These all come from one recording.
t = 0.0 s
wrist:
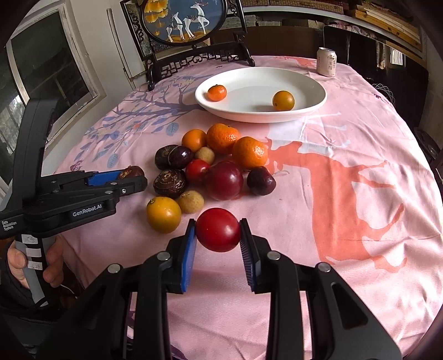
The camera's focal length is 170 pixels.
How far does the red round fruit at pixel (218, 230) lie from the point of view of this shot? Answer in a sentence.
The image puts the red round fruit at pixel (218, 230) at a depth of 4.1 inches.
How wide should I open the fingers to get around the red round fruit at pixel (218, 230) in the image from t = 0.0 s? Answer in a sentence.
From the image, the width of the red round fruit at pixel (218, 230) in the image from t = 0.0 s is estimated at 1.2 inches.
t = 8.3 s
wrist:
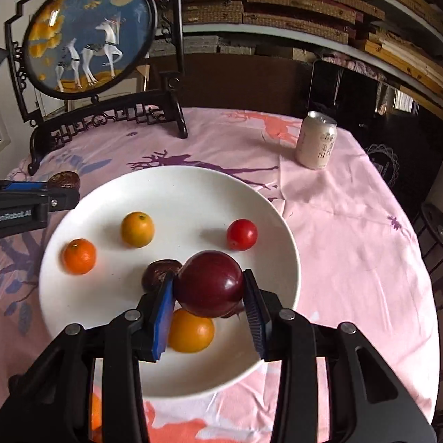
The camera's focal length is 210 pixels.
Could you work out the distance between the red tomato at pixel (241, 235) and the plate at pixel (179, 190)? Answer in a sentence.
The plate at pixel (179, 190) lies at a distance from the red tomato at pixel (241, 235) of about 4.2 inches.
